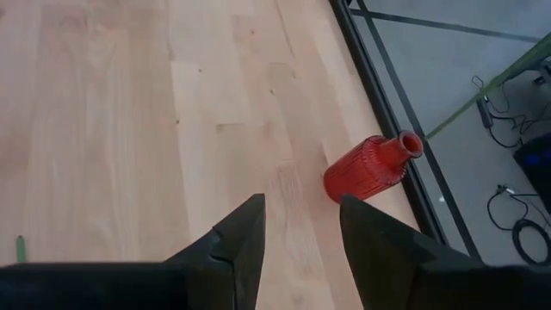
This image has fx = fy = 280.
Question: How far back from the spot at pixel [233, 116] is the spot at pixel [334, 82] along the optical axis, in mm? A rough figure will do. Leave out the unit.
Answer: 85

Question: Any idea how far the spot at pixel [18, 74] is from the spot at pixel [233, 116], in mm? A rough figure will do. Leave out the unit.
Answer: 235

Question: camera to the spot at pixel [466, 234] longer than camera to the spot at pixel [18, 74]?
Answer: yes

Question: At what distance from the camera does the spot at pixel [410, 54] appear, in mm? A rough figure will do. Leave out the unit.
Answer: 2076

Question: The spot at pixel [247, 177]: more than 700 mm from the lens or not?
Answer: no

